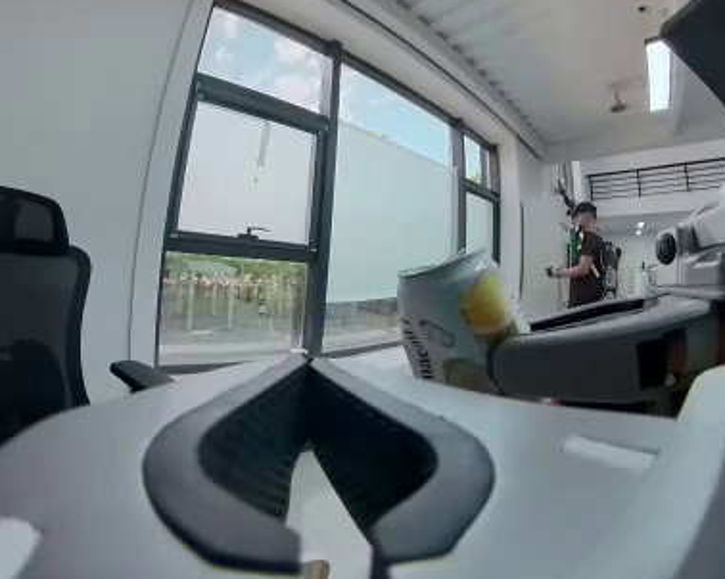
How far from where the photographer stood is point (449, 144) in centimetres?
268.4

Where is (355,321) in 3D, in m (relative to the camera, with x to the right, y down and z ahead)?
(-0.043, 0.217, 2.022)

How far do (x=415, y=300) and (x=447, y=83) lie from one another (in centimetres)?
264.6

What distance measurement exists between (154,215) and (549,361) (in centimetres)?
113.1

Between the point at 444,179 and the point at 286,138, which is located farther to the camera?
the point at 444,179

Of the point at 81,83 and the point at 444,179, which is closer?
the point at 81,83

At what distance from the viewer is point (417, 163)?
90.16 inches

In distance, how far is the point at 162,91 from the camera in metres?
0.755

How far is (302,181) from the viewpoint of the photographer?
1.579 m

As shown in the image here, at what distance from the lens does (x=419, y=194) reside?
7.646ft

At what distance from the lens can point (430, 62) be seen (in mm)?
1864

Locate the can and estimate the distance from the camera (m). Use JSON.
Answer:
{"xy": [453, 319], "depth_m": 0.147}

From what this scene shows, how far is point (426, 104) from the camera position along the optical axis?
2321 mm

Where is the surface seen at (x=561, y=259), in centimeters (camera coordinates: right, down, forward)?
(221.6, -23.6, 305.1)

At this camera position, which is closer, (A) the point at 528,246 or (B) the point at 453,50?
(B) the point at 453,50

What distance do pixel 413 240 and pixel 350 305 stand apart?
2.591 ft

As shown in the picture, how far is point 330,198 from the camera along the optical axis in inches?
65.42

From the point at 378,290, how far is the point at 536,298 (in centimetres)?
216.5
